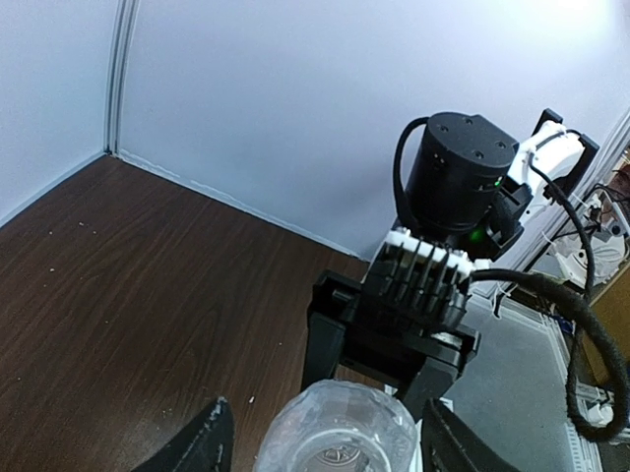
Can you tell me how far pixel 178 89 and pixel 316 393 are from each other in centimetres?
67.1

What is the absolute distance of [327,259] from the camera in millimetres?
646

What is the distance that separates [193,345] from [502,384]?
1.834 feet

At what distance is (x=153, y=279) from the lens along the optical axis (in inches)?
18.10

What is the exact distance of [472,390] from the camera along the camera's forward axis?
51.4cm

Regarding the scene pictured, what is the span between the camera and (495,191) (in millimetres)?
175

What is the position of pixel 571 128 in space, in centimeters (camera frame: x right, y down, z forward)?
(47.3, -22.5, 48.4)

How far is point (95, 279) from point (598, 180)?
36.25 inches

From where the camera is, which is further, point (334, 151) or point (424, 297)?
point (334, 151)

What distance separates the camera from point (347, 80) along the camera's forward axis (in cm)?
53.3

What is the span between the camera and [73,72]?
44.9 cm

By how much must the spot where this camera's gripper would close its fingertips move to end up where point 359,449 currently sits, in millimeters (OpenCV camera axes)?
(12, 19, 8)

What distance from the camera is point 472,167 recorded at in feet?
0.525

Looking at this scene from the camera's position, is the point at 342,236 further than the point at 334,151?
Yes

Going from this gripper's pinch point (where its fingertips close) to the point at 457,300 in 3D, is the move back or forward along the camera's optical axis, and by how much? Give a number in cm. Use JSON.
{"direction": "forward", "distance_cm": 3.0}

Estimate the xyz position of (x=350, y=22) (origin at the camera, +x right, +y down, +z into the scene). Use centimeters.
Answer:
(4.6, -37.8, 47.2)

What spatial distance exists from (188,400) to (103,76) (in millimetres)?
664

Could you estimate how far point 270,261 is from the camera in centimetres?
58.6

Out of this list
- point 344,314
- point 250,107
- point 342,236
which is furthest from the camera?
point 342,236

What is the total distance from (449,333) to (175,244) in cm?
49.0

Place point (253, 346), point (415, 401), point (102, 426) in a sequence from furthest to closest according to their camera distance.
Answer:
1. point (253, 346)
2. point (102, 426)
3. point (415, 401)

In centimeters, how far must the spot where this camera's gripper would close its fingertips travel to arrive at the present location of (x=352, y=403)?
2.7

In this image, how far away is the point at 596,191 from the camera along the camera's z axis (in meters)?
0.507

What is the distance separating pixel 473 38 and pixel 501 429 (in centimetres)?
67.5

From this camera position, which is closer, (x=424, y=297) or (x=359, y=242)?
(x=424, y=297)

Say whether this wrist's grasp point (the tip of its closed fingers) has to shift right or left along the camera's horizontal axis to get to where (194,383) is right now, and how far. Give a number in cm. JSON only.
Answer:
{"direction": "left", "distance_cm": 16.4}

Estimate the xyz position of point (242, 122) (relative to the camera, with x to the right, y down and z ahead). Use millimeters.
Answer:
(-160, -244, 612)
